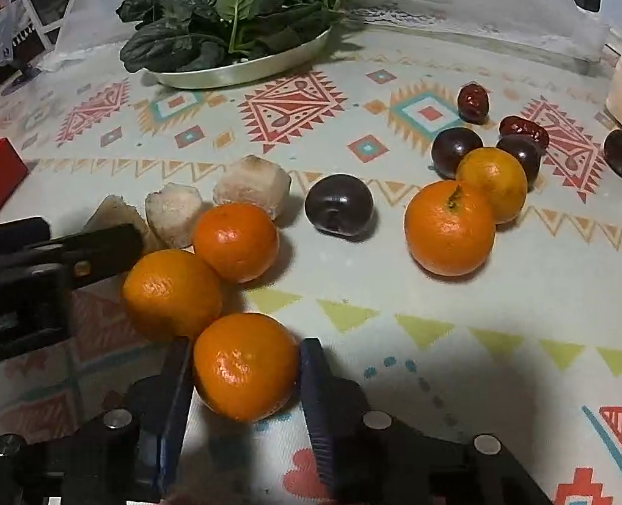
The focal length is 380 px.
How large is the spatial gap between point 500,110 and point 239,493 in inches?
10.05

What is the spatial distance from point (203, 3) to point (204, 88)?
0.07 m

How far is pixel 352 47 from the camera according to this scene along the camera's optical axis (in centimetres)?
28.6

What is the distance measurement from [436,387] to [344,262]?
0.06 metres

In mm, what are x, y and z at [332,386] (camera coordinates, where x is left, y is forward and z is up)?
(-6, 95, -35)

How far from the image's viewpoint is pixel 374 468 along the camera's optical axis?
0.228 ft

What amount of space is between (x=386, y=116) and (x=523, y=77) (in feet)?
0.47

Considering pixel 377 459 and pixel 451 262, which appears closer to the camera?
pixel 377 459

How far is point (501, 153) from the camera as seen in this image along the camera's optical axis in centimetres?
14.1

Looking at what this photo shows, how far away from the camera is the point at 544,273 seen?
0.14 metres

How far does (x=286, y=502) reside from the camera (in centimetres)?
10.1

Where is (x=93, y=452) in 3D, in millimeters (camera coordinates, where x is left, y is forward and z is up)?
(42, 58, -41)

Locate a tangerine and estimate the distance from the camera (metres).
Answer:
[247, 367], 0.102 metres

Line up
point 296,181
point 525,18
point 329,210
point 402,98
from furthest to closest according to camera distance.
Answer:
point 525,18, point 402,98, point 296,181, point 329,210

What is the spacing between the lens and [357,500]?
67 mm

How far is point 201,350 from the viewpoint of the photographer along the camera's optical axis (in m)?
0.11

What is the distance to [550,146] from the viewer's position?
0.632ft

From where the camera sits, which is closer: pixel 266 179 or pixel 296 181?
pixel 266 179

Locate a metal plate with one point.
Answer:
(248, 71)

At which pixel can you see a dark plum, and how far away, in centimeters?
(338, 205), 14.9 centimeters

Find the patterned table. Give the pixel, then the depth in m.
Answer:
(462,361), 0.125 m
